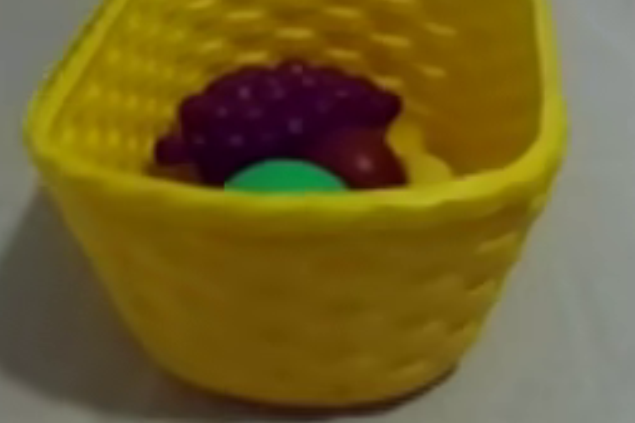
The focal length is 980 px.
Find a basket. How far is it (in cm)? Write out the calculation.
Position in the image: (303, 298)
Edges: (36, 162), (558, 162)
Apparent span = 558 − 36 = 522 px
Real span ≈ 17.2 cm
Depth = focal length × real span / apparent span = 980 × 17.2 / 522 = 32.3 cm
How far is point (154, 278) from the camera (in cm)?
32.9
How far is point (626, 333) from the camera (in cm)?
37.7
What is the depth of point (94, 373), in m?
0.392
